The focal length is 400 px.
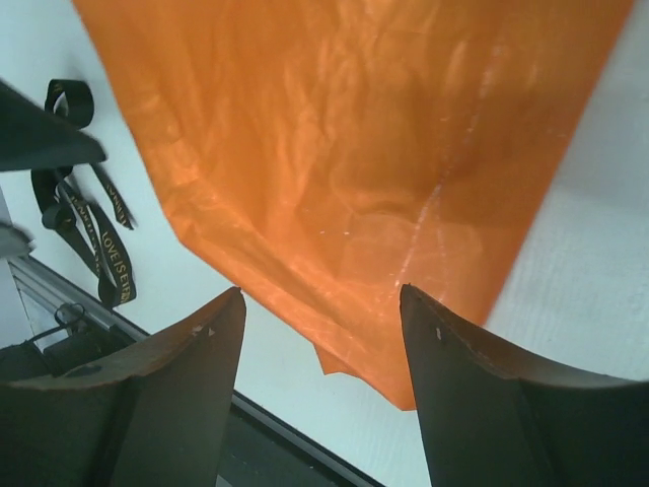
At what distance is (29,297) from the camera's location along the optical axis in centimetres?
73.6

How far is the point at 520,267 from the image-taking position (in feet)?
0.709

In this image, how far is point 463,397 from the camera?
83mm

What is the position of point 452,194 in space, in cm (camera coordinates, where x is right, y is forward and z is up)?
(7.0, 21.5, 3.0)

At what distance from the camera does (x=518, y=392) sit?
5.9 cm

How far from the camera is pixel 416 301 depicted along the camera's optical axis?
0.127 metres

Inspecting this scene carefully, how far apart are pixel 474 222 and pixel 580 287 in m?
0.061

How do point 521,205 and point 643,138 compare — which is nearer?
point 643,138

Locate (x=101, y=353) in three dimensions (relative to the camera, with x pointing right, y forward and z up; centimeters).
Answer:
(-31.9, 56.6, -15.1)

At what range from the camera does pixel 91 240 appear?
49.6 cm

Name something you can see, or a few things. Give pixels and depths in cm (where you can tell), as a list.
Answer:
- ribbon [110, 254]: 45.6 cm
- paper [355, 162]

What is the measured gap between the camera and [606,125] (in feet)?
0.583

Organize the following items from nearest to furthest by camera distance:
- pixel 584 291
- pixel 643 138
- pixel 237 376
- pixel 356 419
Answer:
1. pixel 643 138
2. pixel 584 291
3. pixel 356 419
4. pixel 237 376

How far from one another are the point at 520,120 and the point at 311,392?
27.6cm

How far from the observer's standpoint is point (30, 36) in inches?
16.75

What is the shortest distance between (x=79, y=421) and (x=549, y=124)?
209mm

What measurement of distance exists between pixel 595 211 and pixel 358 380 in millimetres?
212

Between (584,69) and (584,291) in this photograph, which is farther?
(584,291)
